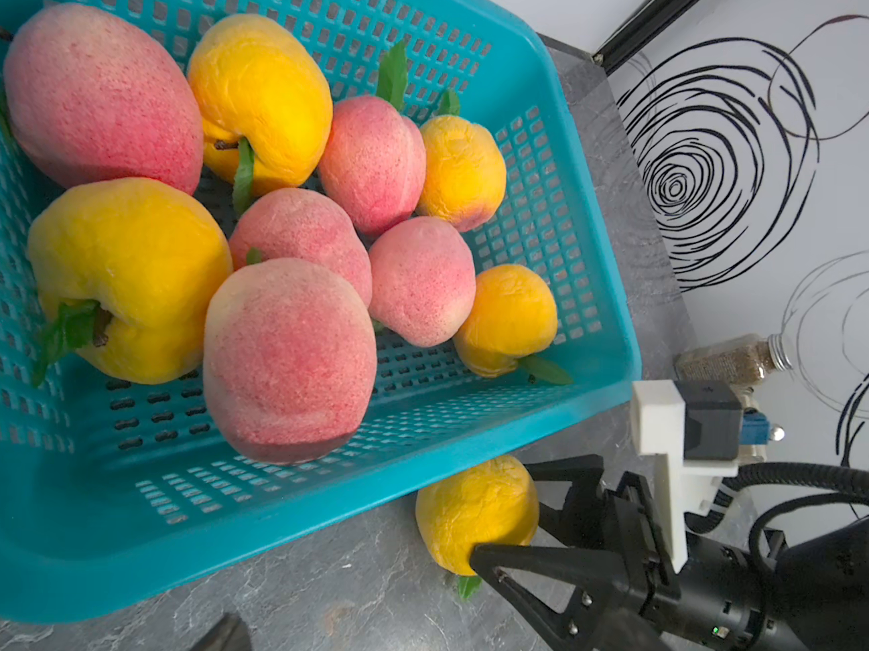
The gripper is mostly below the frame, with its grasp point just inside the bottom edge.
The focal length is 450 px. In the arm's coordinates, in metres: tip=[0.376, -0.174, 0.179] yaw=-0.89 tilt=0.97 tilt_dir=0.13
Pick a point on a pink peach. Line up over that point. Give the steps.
Pink peach: pixel (423, 260)
Spot straight below the gripper: (217, 576)
Error right in the picture ≈ 0.074 m
Error up in the picture ≈ 0.159 m
Picture right, in the arm's axes = (cos(yaw), sin(yaw)) = (cos(-0.89), sin(-0.89)) = (0.629, -0.777)
Picture up, in the arm's axes = (-sin(yaw), cos(yaw)) = (0.777, 0.629)
Move = error right × picture right + error up × picture up = 0.074 × (0.629, -0.777) + 0.159 × (0.777, 0.629) = (0.170, 0.043) m
Target = tip + move = (0.376, -0.174) + (0.170, 0.043) = (0.546, -0.131) m
Distance to move = √(0.170² + 0.043²) = 0.175 m
Lined up before moving (within 0.02 m)? 0.175 ≥ 0.02, so no
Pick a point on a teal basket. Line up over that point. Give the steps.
Teal basket: pixel (159, 502)
Spot straight below the gripper: (217, 576)
Error right in the picture ≈ -0.039 m
Error up in the picture ≈ 0.029 m
Picture right, in the arm's axes = (cos(yaw), sin(yaw)) = (cos(-0.89), sin(-0.89)) = (0.629, -0.777)
Picture up, in the arm's axes = (-sin(yaw), cos(yaw)) = (0.777, 0.629)
Move = error right × picture right + error up × picture up = -0.039 × (0.629, -0.777) + 0.029 × (0.777, 0.629) = (-0.002, 0.049) m
Target = tip + move = (0.376, -0.174) + (-0.002, 0.049) = (0.374, -0.125) m
Distance to move = √((-0.002)² + 0.049²) = 0.049 m
Lined up before moving (within 0.02 m)? 0.049 ≥ 0.02, so no
